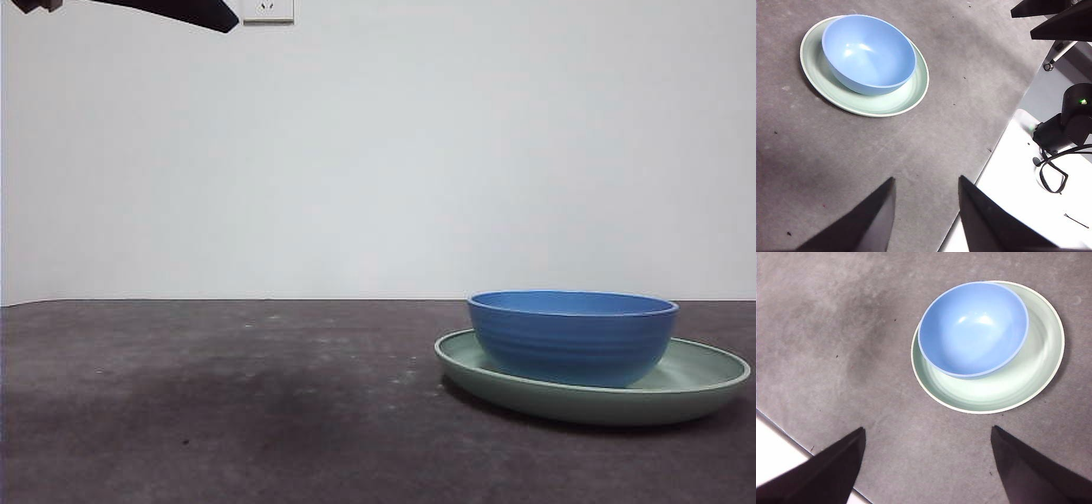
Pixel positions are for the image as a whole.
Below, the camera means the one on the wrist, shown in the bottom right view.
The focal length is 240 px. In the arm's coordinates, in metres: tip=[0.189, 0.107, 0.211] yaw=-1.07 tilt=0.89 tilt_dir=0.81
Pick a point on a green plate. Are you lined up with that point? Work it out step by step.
Green plate: at (1034, 383)
Going straight down, the gripper lands at: (982, 469)
Gap right in the picture: about 0.074 m
Gap up in the picture: about 0.095 m
Picture right, in the arm's axes = (cos(yaw), sin(yaw)) = (cos(-1.07), sin(-1.07)) = (0.480, -0.877)
Picture up, in the arm's axes = (-sin(yaw), cos(yaw)) = (0.877, 0.480)
Move = gap right * picture right + gap up * picture up = 0.074 * (0.480, -0.877) + 0.095 * (0.877, 0.480) = (0.119, -0.019) m
Target = tip + move = (0.189, 0.107) + (0.119, -0.019) = (0.308, 0.088) m
Length of the move = sqrt(0.119^2 + (-0.019)^2) = 0.121 m
Lined up (within 0.02 m)? 0.121 >= 0.02, so no
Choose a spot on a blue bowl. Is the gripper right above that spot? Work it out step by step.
Blue bowl: at (973, 328)
Going straight down, the gripper lands at: (982, 469)
Gap right in the picture: about 0.007 m, after correcting for the viewing angle (in raw pixels, the point is left of the landing spot)
Gap up in the picture: about 0.197 m
Picture right, in the arm's axes = (cos(yaw), sin(yaw)) = (cos(-1.07), sin(-1.07)) = (0.480, -0.877)
Picture up, in the arm's axes = (-sin(yaw), cos(yaw)) = (0.877, 0.480)
Move = gap right * picture right + gap up * picture up = 0.007 * (0.480, -0.877) + 0.197 * (0.877, 0.480) = (0.176, 0.088) m
Target = tip + move = (0.189, 0.107) + (0.176, 0.088) = (0.365, 0.195) m
Length of the move = sqrt(0.176^2 + 0.088^2) = 0.197 m
Lined up (within 0.02 m)? 0.197 >= 0.02, so no
